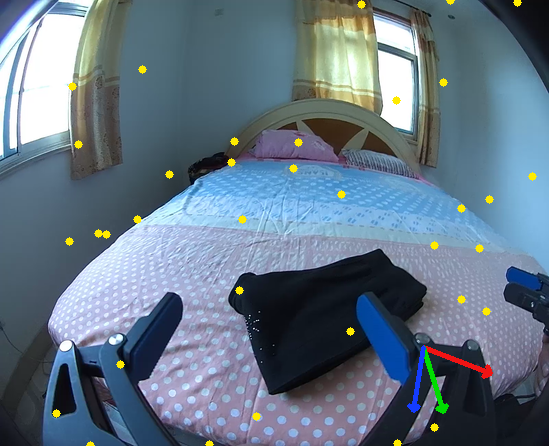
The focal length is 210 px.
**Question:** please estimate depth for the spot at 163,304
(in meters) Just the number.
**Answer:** 0.087

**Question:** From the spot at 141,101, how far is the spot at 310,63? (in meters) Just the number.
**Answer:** 1.447

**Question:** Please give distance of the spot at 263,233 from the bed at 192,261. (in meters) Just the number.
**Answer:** 0.179

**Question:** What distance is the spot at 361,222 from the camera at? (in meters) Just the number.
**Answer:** 0.549

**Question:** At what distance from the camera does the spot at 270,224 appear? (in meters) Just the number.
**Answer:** 0.531

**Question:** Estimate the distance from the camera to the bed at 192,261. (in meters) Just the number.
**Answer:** 0.379

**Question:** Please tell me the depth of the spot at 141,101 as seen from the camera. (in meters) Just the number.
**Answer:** 1.121

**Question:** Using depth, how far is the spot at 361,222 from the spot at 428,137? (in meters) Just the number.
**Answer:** 1.833

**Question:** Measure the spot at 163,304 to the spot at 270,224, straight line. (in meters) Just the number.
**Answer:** 0.451

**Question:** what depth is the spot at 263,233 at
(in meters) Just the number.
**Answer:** 0.489

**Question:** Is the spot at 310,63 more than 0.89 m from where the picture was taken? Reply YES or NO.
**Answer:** YES

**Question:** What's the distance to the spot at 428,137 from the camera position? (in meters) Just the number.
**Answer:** 1.447

